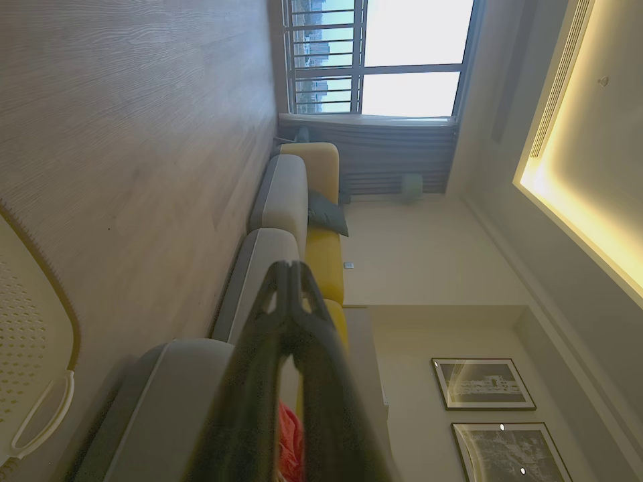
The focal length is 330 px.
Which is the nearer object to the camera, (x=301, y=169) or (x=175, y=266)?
(x=175, y=266)

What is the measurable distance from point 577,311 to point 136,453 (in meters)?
3.165

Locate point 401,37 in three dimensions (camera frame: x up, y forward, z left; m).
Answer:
(2.431, 3.857, -0.948)

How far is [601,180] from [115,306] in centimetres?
363.1

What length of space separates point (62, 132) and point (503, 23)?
4.468 meters

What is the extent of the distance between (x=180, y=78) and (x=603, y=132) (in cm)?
335.9

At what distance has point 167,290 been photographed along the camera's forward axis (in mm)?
1035

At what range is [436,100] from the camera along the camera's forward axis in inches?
173.71

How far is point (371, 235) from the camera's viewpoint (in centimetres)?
369.0

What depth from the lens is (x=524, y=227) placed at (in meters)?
3.497

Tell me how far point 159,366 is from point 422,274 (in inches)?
110.83

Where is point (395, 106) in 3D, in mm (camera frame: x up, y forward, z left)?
(1794, 4373, -976)

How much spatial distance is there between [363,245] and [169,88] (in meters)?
2.709

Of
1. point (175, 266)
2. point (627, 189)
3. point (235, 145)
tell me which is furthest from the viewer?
point (627, 189)

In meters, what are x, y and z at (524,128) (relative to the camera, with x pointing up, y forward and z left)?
(1.243, 3.668, -2.216)

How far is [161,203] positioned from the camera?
1000 mm

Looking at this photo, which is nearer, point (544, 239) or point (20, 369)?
point (20, 369)

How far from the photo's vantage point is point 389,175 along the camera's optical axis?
173.87 inches

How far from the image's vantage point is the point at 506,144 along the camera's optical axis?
4006mm

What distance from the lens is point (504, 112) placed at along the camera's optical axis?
4010 millimetres

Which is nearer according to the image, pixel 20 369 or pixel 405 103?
pixel 20 369

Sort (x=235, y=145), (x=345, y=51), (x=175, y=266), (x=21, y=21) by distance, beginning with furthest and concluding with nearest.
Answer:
1. (x=345, y=51)
2. (x=235, y=145)
3. (x=175, y=266)
4. (x=21, y=21)

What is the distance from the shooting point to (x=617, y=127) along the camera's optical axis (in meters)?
2.678
